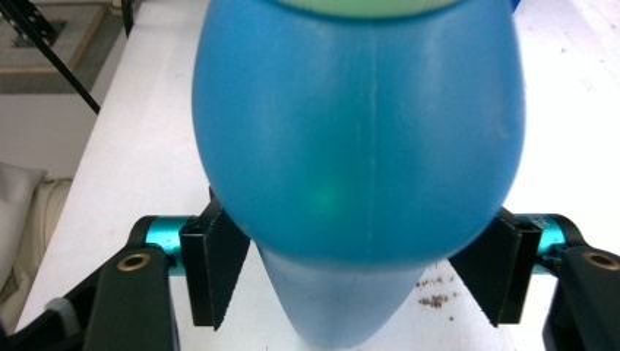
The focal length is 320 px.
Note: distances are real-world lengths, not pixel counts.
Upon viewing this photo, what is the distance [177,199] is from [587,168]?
0.943 feet

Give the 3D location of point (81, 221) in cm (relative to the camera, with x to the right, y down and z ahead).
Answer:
(-15.4, 3.1, 21.3)

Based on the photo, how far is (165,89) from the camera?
27.5 cm

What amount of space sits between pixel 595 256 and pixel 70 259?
0.828 ft

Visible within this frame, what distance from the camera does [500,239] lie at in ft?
0.26

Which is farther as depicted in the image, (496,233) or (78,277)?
(78,277)

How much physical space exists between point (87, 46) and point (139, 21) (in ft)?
3.71

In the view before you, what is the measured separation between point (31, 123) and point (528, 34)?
1.32 meters

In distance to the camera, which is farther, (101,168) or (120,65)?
(120,65)

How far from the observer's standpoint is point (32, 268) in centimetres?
31.9

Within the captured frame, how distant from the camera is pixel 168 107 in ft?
0.87

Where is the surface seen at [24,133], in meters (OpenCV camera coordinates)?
(-0.905, -0.131, 1.000)

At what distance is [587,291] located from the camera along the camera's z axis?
58 millimetres

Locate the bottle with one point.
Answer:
(358, 146)

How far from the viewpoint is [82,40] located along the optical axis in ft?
3.83

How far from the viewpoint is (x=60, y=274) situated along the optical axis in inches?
7.67

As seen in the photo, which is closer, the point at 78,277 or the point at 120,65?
the point at 78,277

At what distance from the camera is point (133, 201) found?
8.64 inches
